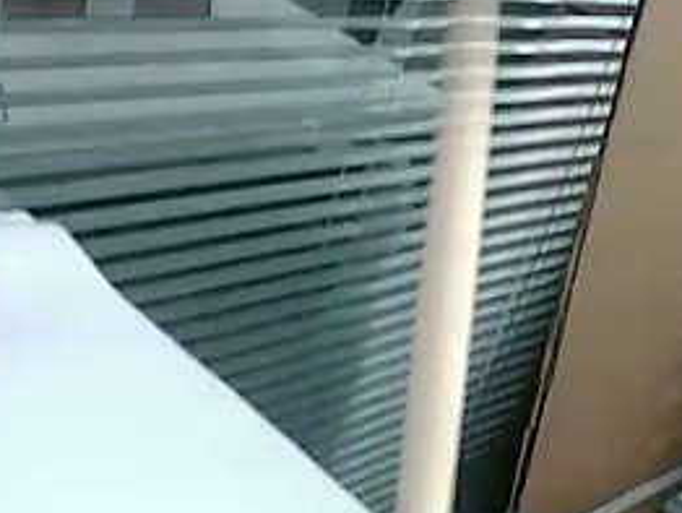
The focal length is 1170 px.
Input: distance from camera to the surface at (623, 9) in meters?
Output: The camera sees the surface at (623, 9) at a depth of 1.094 meters.
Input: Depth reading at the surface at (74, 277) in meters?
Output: From the viewpoint of this photo, the surface at (74, 277) is 0.672 meters away.
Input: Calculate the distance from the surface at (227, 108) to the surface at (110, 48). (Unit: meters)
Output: The surface at (227, 108) and the surface at (110, 48) sit about 0.109 meters from each other.
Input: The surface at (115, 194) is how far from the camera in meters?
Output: The distance from the camera to the surface at (115, 194) comes out to 0.818 meters.
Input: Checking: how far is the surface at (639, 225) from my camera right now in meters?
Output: The range from the camera to the surface at (639, 225) is 1.164 meters.
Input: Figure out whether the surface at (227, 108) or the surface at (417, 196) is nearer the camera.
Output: Of the surface at (417, 196) and the surface at (227, 108), the lower depth value goes to the surface at (227, 108).
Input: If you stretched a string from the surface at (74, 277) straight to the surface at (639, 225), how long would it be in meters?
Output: Taking depth into account, the surface at (74, 277) and the surface at (639, 225) are 0.666 meters apart.
